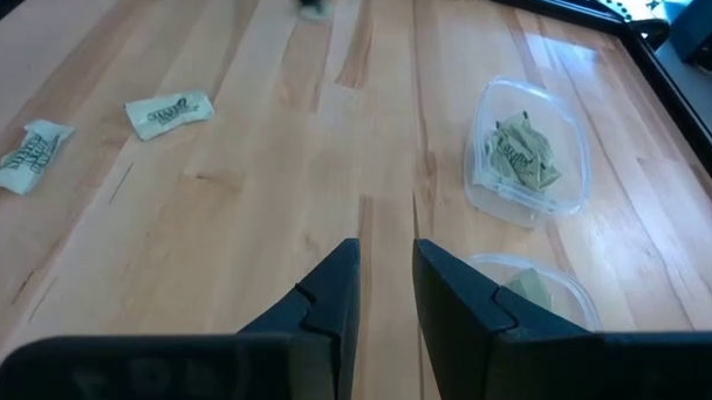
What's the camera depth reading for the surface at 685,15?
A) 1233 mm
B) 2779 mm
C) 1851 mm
B

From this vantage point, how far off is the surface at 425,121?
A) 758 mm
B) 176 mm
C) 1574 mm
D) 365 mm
D

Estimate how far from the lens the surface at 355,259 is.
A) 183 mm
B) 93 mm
B

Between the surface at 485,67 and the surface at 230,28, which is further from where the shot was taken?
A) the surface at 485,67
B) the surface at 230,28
A

